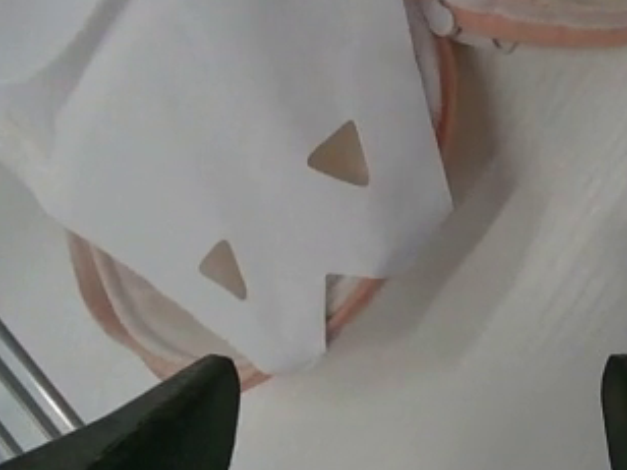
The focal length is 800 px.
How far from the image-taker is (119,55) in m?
0.243

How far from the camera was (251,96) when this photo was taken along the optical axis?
0.228 metres

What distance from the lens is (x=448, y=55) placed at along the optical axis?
234 mm

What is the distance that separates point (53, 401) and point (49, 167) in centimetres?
15.2

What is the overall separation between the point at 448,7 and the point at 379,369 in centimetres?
12.0

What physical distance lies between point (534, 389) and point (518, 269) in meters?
0.038

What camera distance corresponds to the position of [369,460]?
0.279 meters

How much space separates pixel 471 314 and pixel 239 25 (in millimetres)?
109

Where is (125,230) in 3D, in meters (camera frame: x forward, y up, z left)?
(0.266, 0.001, 0.059)

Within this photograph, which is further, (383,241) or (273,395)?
(273,395)

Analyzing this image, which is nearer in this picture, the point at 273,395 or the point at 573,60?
the point at 573,60

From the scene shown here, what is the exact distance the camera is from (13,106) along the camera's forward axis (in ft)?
0.902

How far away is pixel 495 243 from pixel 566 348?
38 mm

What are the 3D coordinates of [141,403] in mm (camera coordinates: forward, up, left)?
(119, -25, 24)

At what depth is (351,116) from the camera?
22.7 cm

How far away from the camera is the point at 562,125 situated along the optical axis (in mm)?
221

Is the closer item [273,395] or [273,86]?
[273,86]

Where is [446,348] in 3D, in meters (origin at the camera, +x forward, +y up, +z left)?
(0.254, -0.037, -0.043)

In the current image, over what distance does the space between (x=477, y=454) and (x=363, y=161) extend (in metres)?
0.103

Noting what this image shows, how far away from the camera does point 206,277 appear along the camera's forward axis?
248 millimetres

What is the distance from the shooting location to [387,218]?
0.740ft
